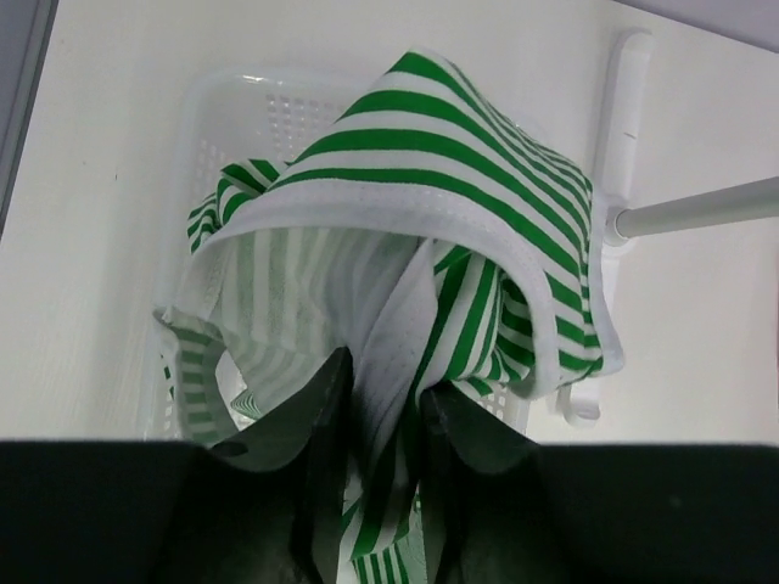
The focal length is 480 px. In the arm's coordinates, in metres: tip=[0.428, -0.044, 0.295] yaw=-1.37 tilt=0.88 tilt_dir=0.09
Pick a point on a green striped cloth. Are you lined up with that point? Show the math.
Green striped cloth: pixel (429, 237)
Going straight down, the gripper lands at: (385, 357)
Error right in the picture: about 0.002 m
Error up in the picture: about 0.031 m
Picture right, in the arm's axes = (cos(yaw), sin(yaw)) = (cos(-1.37), sin(-1.37)) = (0.199, -0.980)
Picture up, in the arm's axes = (-sin(yaw), cos(yaw)) = (0.980, 0.199)
Move = error right * picture right + error up * picture up = 0.002 * (0.199, -0.980) + 0.031 * (0.980, 0.199) = (0.031, 0.004) m
New position = tip + move = (0.428, -0.044) + (0.031, 0.004) = (0.459, -0.040) m
Length of the move = sqrt(0.031^2 + 0.004^2) = 0.031 m
Lined up (within 0.02 m)? 0.031 >= 0.02, so no
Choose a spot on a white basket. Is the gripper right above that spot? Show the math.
White basket: pixel (247, 112)
Going straight down, the gripper lands at: (385, 357)
Error right in the picture: about -0.078 m
Error up in the picture: about 0.154 m
Picture right, in the arm's axes = (cos(yaw), sin(yaw)) = (cos(-1.37), sin(-1.37)) = (0.199, -0.980)
Picture up, in the arm's axes = (-sin(yaw), cos(yaw)) = (0.980, 0.199)
Move = error right * picture right + error up * picture up = -0.078 * (0.199, -0.980) + 0.154 * (0.980, 0.199) = (0.135, 0.107) m
New position = tip + move = (0.428, -0.044) + (0.135, 0.107) = (0.563, 0.063) m
Length of the move = sqrt(0.135^2 + 0.107^2) = 0.172 m
Lined up (within 0.02 m)? 0.172 >= 0.02, so no
